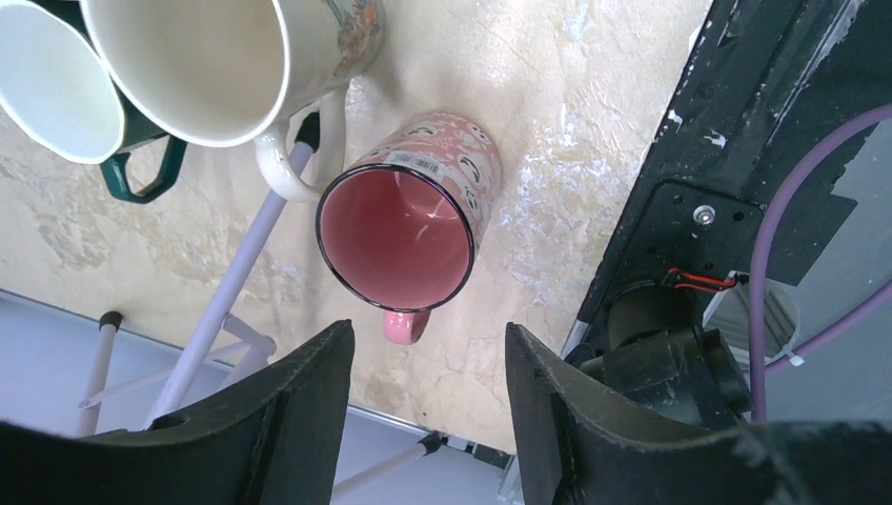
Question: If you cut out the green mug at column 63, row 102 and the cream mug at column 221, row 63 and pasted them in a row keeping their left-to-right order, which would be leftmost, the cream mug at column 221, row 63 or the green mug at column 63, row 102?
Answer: The green mug.

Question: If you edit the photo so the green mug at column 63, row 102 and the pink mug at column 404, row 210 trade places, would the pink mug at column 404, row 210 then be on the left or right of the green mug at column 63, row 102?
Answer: Left.

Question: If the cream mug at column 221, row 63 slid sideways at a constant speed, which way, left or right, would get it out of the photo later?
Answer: Right.

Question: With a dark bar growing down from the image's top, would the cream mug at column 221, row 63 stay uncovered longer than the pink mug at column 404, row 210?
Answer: No.

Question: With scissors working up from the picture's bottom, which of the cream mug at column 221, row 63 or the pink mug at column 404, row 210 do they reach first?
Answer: The pink mug.

